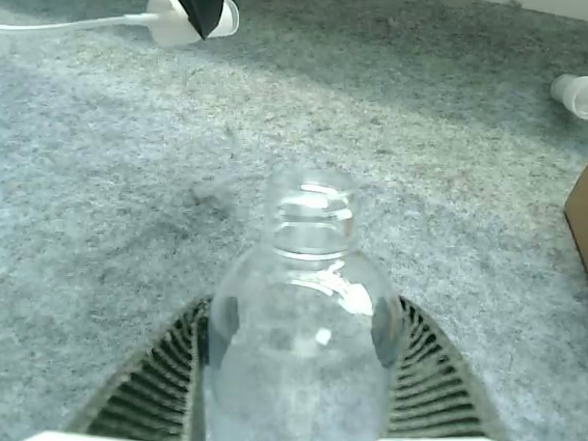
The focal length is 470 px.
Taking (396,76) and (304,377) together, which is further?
(396,76)

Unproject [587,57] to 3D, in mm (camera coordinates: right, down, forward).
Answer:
(213, -118, 335)

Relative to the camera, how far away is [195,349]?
0.344 ft

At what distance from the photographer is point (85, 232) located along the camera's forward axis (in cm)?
23.7

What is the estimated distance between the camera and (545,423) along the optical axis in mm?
181

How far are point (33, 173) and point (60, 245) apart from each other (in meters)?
0.058

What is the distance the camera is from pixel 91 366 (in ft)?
0.638

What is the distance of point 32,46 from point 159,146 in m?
0.154

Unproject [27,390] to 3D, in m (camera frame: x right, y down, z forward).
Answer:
(-0.105, 0.067, 0.188)

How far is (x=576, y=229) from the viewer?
0.234 meters

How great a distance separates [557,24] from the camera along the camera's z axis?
36.3 centimetres

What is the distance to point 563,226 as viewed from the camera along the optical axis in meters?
0.241

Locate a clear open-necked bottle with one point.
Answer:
(305, 225)

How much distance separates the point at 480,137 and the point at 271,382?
0.229 metres

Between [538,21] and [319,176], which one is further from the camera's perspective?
[538,21]

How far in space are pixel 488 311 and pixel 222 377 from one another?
0.472ft

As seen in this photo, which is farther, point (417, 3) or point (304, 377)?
point (417, 3)

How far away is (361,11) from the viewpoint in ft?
1.232
